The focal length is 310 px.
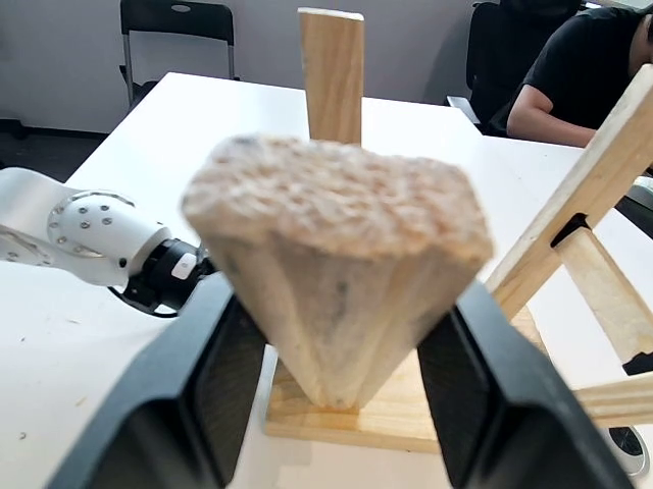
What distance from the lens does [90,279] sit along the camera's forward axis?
0.711 ft

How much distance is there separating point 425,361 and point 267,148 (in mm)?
64

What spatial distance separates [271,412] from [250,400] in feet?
0.518

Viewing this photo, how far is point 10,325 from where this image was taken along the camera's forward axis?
0.248 metres

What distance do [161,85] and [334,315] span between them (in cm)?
72.6

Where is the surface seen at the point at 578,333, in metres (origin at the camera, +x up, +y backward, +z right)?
(-0.076, -0.317, 0.252)

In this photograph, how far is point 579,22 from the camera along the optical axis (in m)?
0.833

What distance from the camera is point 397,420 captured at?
215 mm

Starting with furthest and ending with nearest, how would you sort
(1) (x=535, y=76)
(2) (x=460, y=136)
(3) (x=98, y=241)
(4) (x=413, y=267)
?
(1) (x=535, y=76)
(2) (x=460, y=136)
(3) (x=98, y=241)
(4) (x=413, y=267)

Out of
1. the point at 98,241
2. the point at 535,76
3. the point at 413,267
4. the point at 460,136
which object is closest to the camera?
the point at 413,267

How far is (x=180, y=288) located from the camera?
0.217 m

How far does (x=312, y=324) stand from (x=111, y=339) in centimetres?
25.9

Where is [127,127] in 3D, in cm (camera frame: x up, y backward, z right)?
(20.3, -48.0, -31.7)

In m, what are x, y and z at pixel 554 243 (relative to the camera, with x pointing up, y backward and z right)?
(0.009, -0.191, 0.137)

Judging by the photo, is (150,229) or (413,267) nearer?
(413,267)

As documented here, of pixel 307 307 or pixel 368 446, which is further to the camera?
pixel 368 446

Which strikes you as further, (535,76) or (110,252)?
(535,76)

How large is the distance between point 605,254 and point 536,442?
164mm

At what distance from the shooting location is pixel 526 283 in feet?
0.693

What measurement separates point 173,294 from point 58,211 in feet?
0.295

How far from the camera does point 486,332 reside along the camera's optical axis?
6.2 cm

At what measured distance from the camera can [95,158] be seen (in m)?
0.417

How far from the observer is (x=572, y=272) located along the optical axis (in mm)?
178
